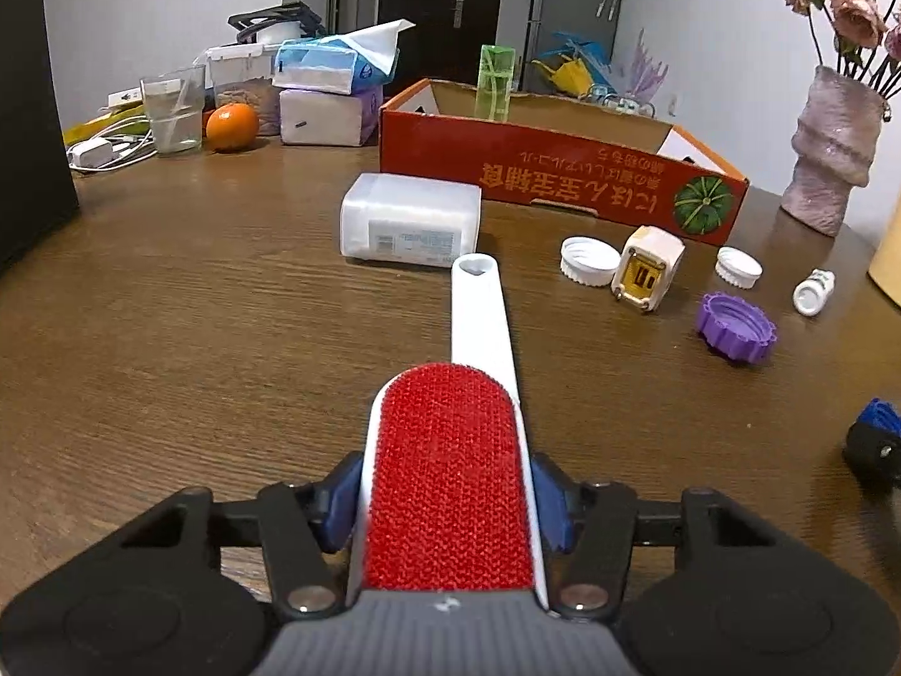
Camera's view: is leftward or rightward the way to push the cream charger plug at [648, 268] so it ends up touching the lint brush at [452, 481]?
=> leftward
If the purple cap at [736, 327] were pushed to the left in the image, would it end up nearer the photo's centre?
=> yes
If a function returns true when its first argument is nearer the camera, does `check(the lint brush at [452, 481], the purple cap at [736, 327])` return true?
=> yes
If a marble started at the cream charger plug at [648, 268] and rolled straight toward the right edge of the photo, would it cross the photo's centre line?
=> no
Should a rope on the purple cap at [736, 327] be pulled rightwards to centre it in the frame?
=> no
